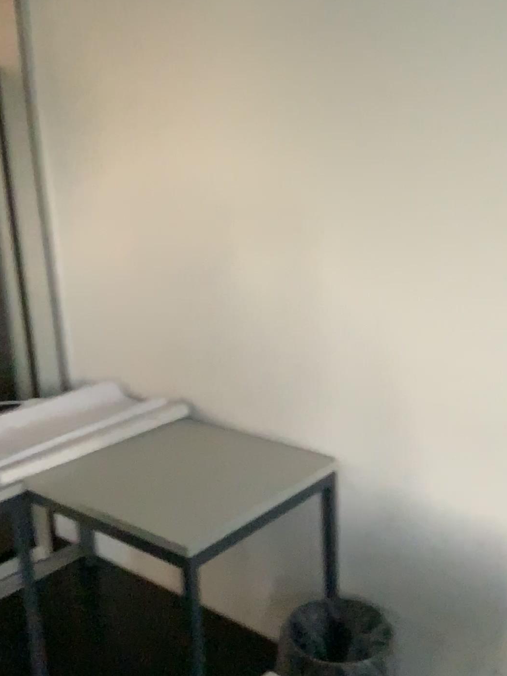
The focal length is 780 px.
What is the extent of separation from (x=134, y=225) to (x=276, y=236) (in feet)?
1.96

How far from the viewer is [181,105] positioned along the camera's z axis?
2304 mm

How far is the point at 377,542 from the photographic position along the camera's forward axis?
217 cm

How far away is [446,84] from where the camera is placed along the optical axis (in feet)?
5.76

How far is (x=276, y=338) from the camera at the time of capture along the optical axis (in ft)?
7.41

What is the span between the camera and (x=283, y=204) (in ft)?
7.01

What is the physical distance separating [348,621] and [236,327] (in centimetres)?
92

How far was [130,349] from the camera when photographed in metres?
2.71

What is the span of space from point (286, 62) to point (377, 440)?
101 centimetres

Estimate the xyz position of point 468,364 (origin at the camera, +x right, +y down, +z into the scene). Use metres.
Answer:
(0.51, 0.06, 1.87)

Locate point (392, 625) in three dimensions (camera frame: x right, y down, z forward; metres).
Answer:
(0.39, 0.82, 2.19)

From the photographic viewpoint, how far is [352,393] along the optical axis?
2114 millimetres

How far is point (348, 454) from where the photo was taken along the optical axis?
7.12 ft

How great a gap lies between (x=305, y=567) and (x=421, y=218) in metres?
1.15

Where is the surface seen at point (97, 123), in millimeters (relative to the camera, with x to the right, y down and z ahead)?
(-508, -697, 2565)

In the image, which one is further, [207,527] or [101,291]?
[101,291]

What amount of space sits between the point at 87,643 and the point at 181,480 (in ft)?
2.85

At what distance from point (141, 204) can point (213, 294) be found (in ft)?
1.32

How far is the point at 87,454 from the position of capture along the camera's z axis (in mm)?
2239
